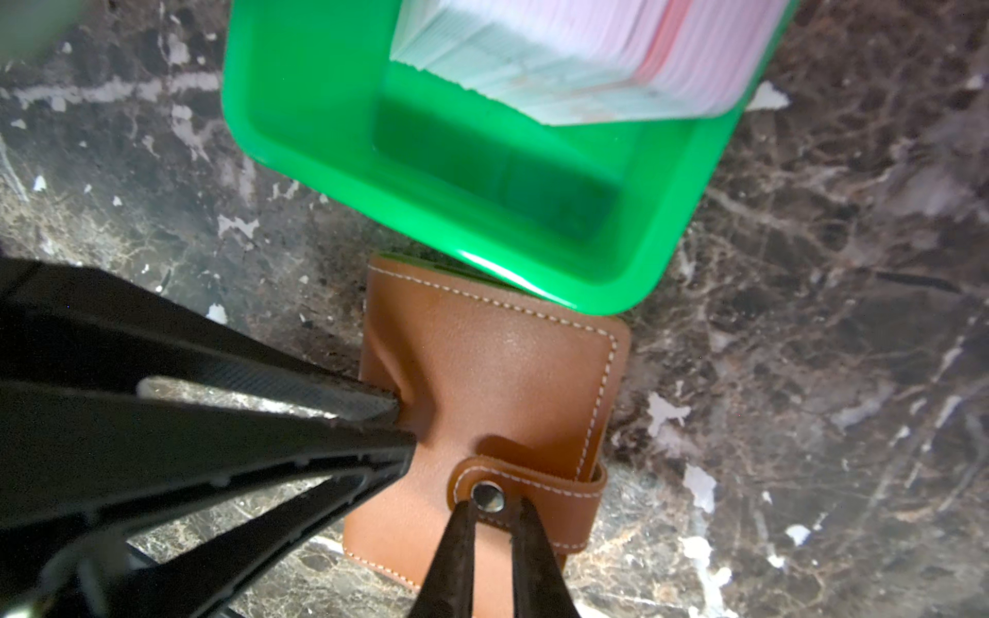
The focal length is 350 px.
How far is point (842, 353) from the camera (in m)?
0.089
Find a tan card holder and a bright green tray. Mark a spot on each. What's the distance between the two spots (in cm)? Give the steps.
Tan card holder: pixel (502, 370), depth: about 9.5 cm
Bright green tray: pixel (561, 207), depth: about 9.8 cm
Gap in the image plane: about 4.6 cm
Depth gap = 9.8 - 9.5 = 0.3 cm
Total distance = sqrt(gap in the image plane^2 + depth gap^2) = sqrt(4.6^2 + 0.3^2) = 4.6 cm
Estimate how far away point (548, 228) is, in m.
0.100
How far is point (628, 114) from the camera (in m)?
0.064
